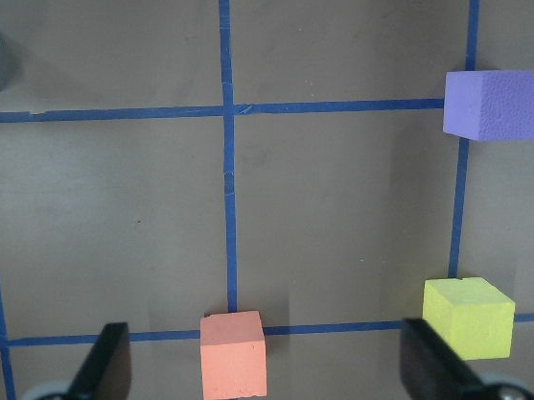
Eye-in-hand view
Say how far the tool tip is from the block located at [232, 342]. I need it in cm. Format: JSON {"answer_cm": 27.5}
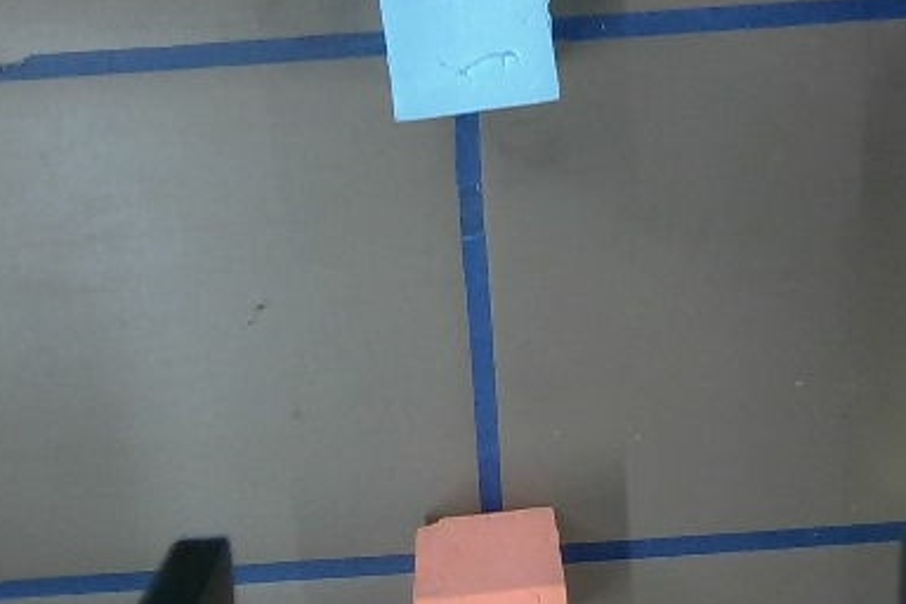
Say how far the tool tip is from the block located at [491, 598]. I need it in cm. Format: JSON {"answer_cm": 29.6}
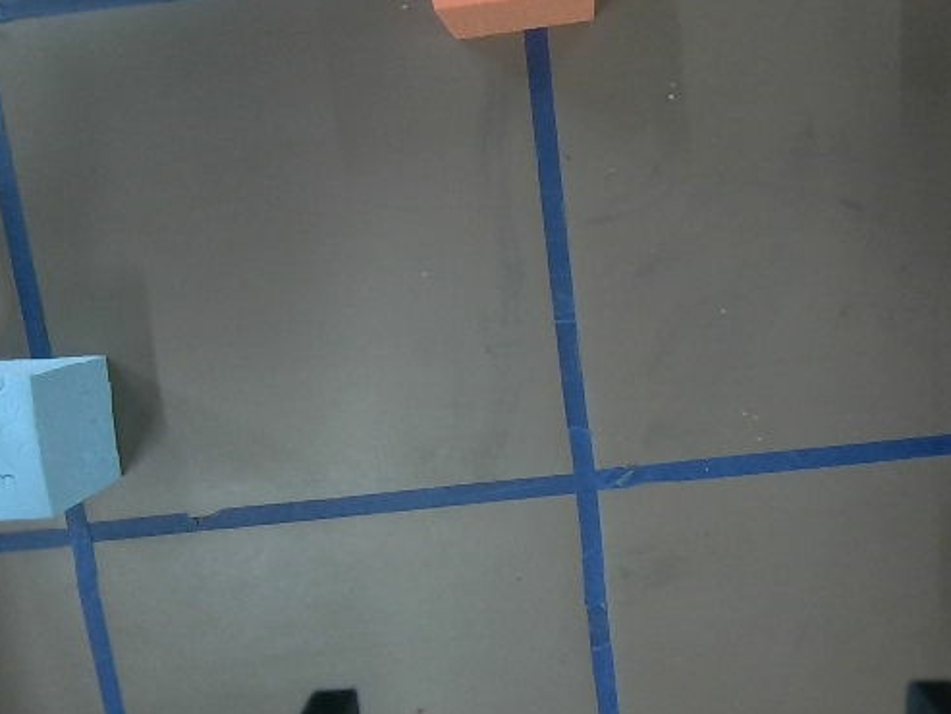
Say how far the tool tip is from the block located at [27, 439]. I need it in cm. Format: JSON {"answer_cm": 30.5}
